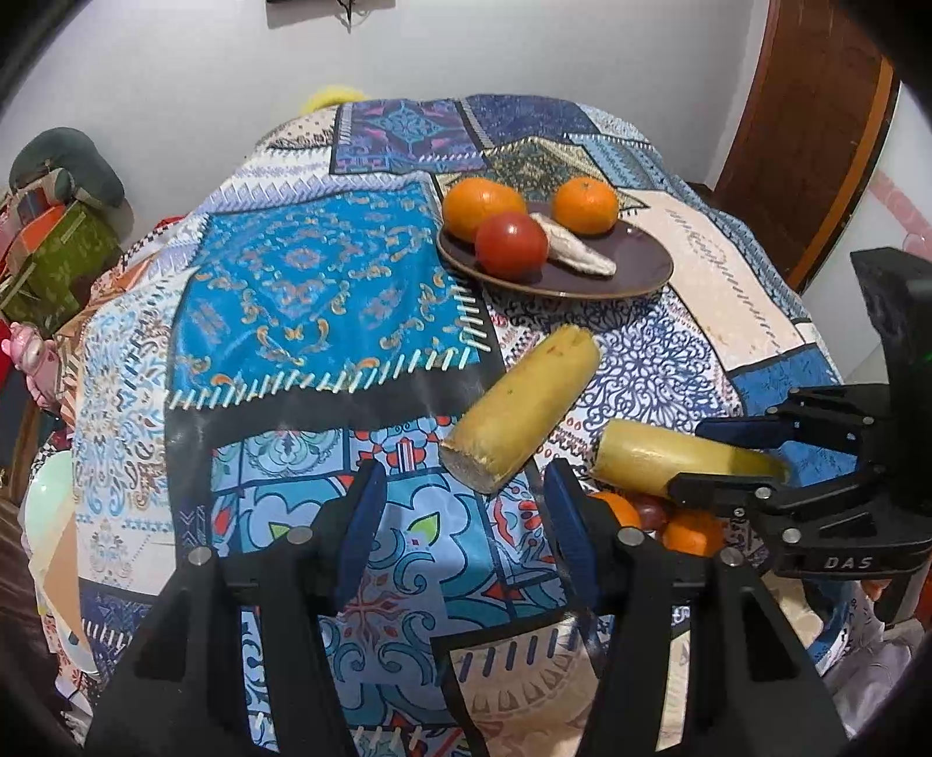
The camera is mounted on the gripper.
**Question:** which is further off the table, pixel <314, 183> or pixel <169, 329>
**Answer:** Pixel <169, 329>

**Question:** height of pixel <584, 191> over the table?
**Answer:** 3.4 centimeters

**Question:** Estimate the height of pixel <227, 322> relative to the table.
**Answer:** 1.6 centimeters

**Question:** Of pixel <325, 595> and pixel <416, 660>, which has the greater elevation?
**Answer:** Pixel <325, 595>

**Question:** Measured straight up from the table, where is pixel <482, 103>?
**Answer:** 2.4 centimeters

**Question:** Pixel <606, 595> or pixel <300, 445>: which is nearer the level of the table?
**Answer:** Pixel <300, 445>

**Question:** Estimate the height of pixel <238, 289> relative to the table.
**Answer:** 1.9 centimeters

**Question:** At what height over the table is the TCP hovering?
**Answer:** 4.3 centimeters

